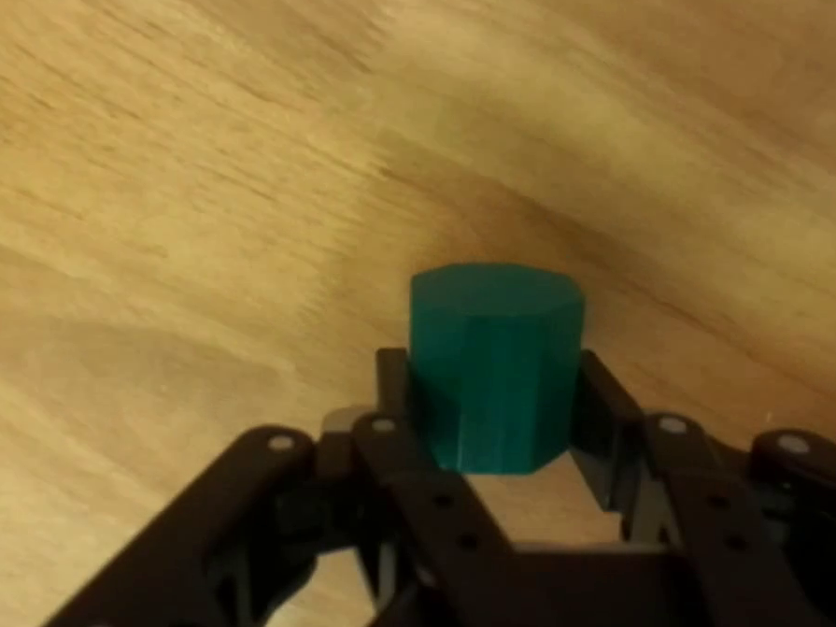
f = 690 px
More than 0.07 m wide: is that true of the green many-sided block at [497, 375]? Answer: No
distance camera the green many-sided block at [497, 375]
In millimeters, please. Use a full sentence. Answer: The depth of the green many-sided block at [497, 375] is 143 mm.
